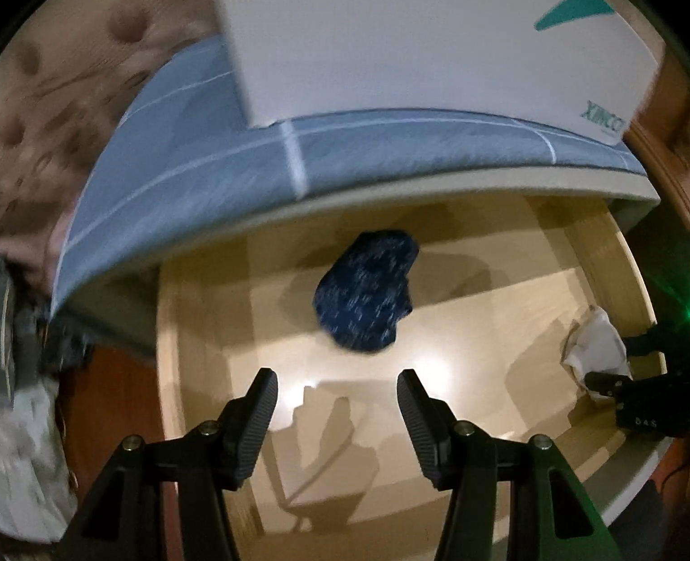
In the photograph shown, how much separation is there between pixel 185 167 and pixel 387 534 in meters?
0.260

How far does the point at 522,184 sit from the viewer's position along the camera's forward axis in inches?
3.99

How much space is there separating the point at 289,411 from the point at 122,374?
0.594 m

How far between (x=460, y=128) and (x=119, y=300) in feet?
0.649

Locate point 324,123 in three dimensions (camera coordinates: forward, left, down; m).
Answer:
(0.100, 0.008, -0.064)

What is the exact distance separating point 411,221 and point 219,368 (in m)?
0.212

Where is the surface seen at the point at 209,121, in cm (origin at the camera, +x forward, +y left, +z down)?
(11.4, 6.9, -8.4)

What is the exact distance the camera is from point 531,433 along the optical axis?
0.564ft

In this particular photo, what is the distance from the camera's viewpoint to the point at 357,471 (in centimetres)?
16.6

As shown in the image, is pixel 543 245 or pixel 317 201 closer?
pixel 317 201

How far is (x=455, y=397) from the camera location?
190mm

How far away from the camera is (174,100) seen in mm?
136

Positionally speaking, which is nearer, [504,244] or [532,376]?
[532,376]

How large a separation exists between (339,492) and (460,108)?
0.257 m

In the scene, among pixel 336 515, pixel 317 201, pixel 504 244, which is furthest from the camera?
pixel 504 244

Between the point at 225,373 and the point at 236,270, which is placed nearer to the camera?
the point at 225,373

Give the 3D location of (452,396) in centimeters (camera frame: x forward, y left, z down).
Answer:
(19.0, -8.5, 8.9)

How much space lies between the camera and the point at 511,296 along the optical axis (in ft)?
0.742

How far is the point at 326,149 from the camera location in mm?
89

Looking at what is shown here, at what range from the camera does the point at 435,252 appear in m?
0.244

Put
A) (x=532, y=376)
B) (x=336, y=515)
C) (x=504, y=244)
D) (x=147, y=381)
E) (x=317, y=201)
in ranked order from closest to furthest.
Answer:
(x=317, y=201)
(x=336, y=515)
(x=532, y=376)
(x=504, y=244)
(x=147, y=381)

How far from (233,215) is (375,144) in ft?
0.182

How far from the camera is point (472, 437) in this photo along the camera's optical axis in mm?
67
